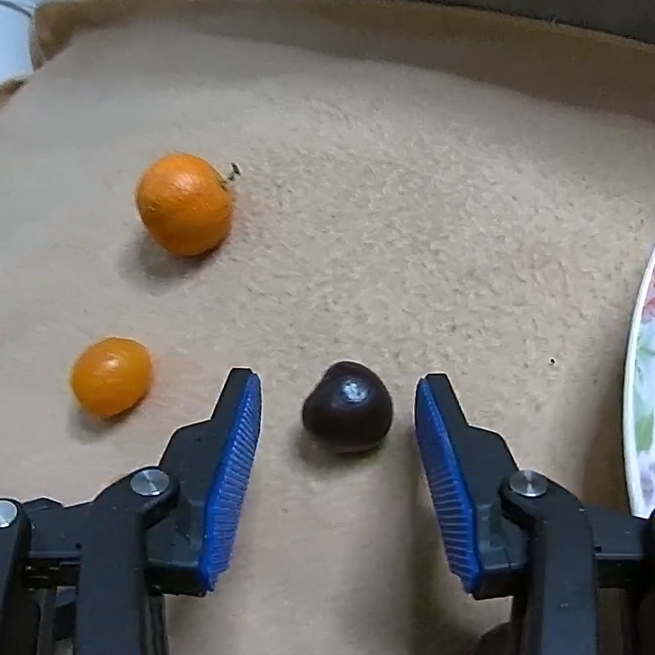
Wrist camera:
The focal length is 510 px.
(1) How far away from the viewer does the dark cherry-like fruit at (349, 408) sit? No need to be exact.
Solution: 12 centimeters
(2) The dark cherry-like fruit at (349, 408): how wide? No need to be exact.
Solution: 2 centimeters
